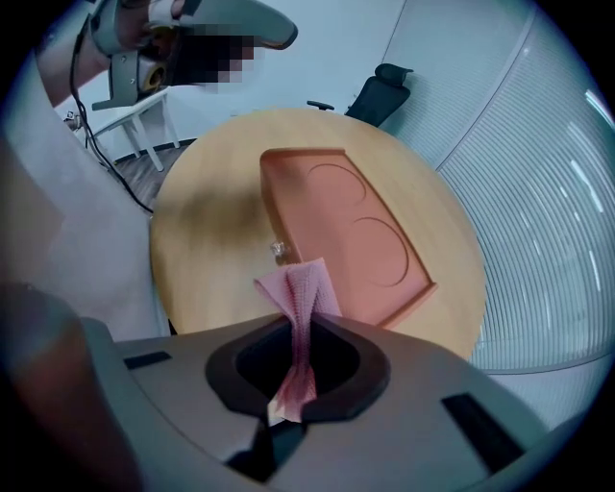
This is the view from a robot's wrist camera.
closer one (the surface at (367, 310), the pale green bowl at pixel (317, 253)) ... not in view
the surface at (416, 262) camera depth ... 6.0 inches
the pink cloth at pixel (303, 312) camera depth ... 3.6 inches
